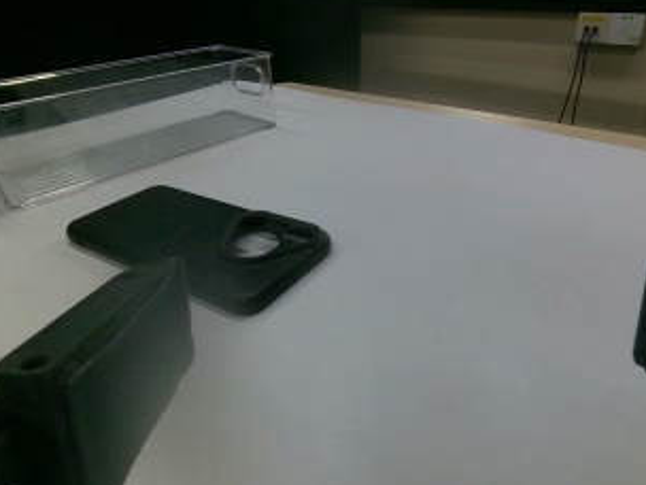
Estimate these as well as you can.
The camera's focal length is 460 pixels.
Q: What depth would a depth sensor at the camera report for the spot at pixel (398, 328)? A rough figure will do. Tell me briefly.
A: The spot at pixel (398, 328) lies at roughly 21 cm from the camera.
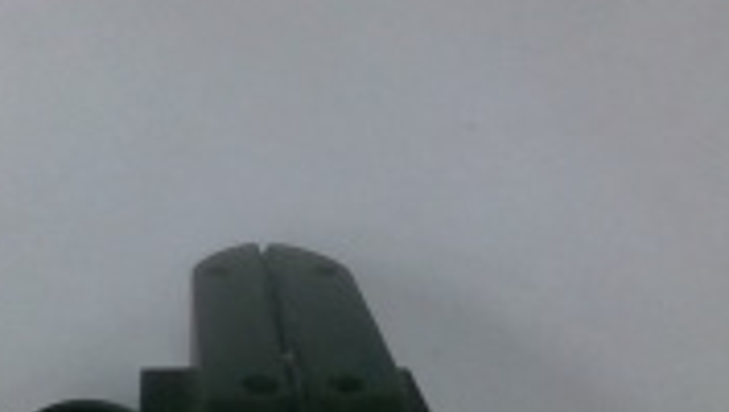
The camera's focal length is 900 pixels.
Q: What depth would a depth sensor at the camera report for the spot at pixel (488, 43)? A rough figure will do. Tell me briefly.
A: The spot at pixel (488, 43) lies at roughly 13 cm from the camera.
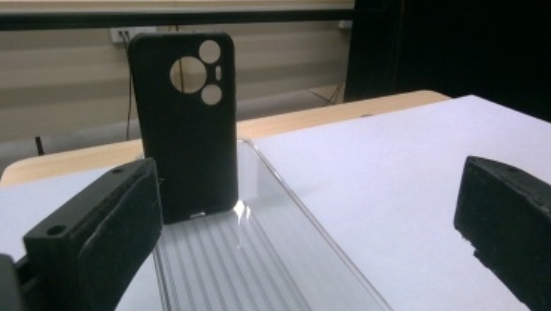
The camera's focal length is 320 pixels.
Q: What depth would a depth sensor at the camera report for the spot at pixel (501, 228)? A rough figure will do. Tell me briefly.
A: The spot at pixel (501, 228) lies at roughly 8 cm from the camera.
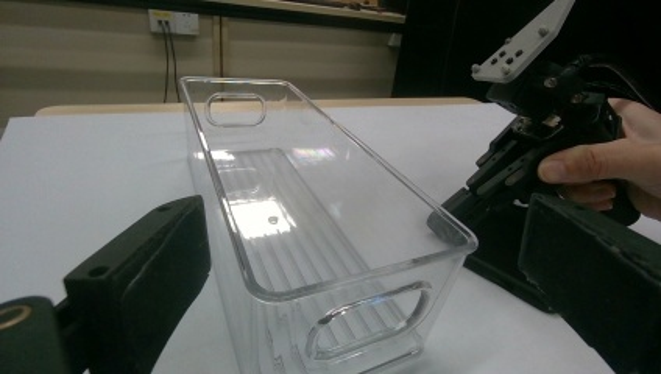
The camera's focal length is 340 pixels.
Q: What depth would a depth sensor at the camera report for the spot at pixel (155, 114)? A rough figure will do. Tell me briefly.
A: The spot at pixel (155, 114) lies at roughly 40 cm from the camera.
